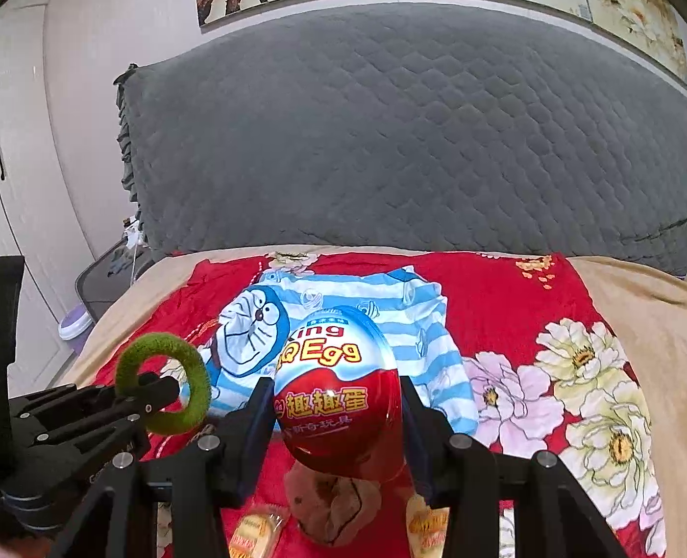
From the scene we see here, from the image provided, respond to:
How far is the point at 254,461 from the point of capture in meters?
0.07

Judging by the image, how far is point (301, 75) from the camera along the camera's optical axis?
542mm

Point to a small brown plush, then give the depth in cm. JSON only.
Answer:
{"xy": [334, 503], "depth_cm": 20.6}

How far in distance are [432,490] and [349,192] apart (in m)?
0.63

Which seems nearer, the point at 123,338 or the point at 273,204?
the point at 123,338

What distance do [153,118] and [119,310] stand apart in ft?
1.68

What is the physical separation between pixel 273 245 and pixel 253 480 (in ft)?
2.19

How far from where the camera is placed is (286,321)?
0.46 meters

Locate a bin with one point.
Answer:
[74, 326]

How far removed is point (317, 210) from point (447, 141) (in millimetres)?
325

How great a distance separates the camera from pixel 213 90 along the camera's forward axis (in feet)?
1.87

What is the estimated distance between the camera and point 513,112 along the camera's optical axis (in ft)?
1.61

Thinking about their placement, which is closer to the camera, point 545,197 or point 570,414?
point 570,414

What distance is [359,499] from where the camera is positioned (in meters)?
0.20

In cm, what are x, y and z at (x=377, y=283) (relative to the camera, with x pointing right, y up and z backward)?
(4.9, -0.6, -44.3)

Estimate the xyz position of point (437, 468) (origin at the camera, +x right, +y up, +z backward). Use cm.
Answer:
(2.4, -4.7, -6.2)

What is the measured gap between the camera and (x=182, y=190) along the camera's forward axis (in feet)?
2.26

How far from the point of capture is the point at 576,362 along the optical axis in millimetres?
296

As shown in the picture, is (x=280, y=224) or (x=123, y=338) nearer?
(x=123, y=338)
